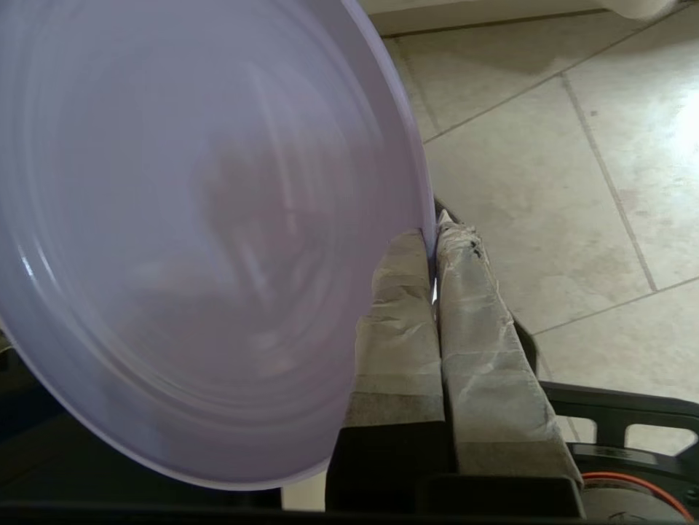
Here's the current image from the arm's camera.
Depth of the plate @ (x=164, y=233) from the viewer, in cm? 19.9
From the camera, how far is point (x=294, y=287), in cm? 18.4
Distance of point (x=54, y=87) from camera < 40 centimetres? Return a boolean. True
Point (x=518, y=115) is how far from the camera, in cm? 63.3
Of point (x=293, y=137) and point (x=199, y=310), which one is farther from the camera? point (x=199, y=310)
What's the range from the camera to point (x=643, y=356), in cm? 63.4
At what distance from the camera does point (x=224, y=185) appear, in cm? 18.4
